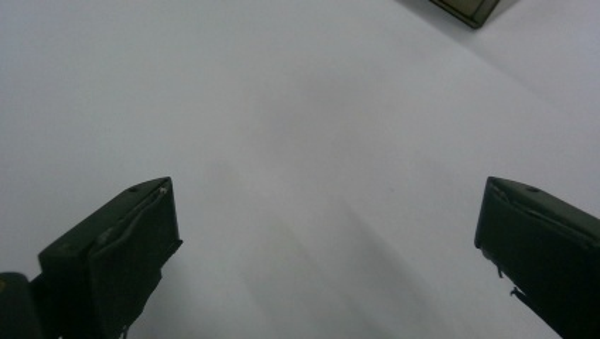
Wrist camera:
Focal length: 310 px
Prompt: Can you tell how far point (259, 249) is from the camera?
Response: Roughly 13 cm from the viewpoint.

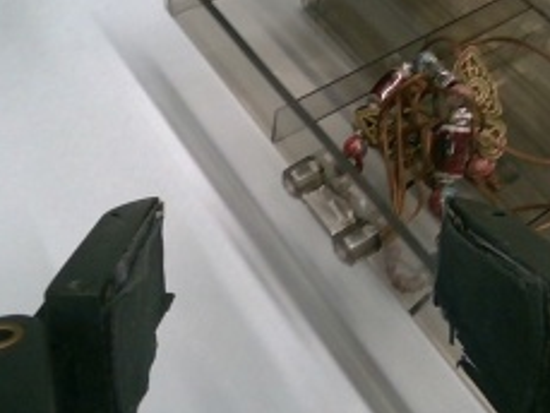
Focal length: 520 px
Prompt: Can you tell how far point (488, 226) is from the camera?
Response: Roughly 9 cm from the viewpoint.

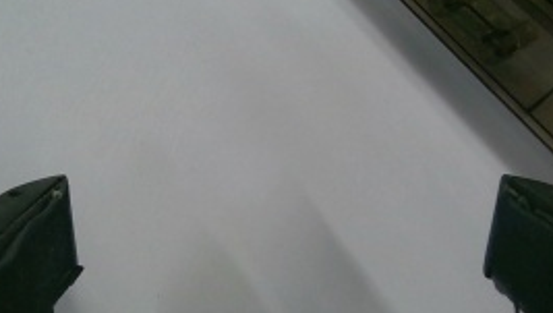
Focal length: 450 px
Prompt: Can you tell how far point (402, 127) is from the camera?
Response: Roughly 17 cm from the viewpoint.

